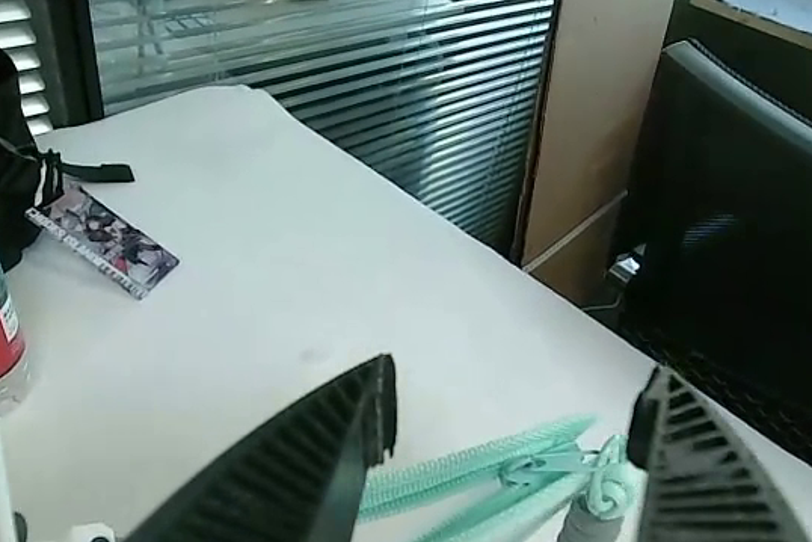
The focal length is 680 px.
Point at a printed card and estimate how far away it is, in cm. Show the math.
Position in the image: (104, 240)
Opposite edges: (55, 201), (160, 280)
Size in the image = √((160 - 55)² + (280 - 201)²) = 131 px
True size ≈ 9.6 cm
Depth = focal length · true size / size in the image = 680 · 9.6 / 131 = 49.8 cm
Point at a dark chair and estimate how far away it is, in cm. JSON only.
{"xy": [782, 251], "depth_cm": 52.2}
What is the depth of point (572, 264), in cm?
147.2
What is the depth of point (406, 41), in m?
0.992
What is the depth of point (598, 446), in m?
0.461
